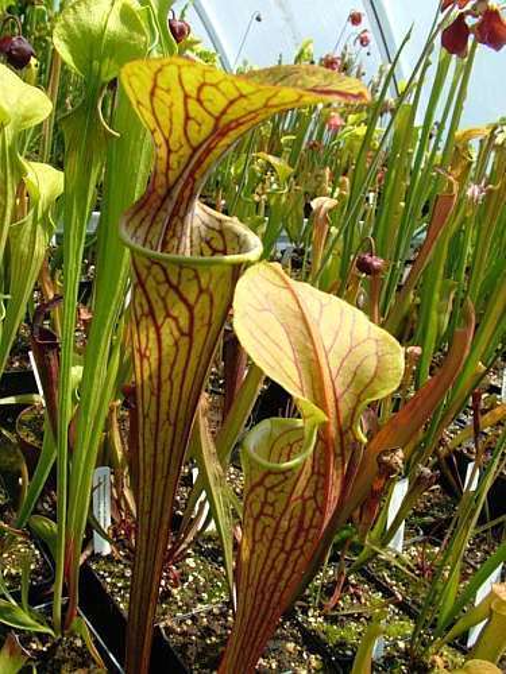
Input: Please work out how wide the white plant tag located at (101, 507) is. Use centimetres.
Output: Approx. 1.3 cm.
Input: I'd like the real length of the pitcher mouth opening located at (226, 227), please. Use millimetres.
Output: Approx. 76 mm.
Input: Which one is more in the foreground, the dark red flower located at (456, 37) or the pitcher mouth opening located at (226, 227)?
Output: The pitcher mouth opening.
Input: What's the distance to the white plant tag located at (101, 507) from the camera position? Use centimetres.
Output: Approx. 98.4 cm.
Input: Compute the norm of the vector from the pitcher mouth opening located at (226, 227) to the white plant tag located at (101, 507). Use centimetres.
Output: Approx. 38.7 cm.
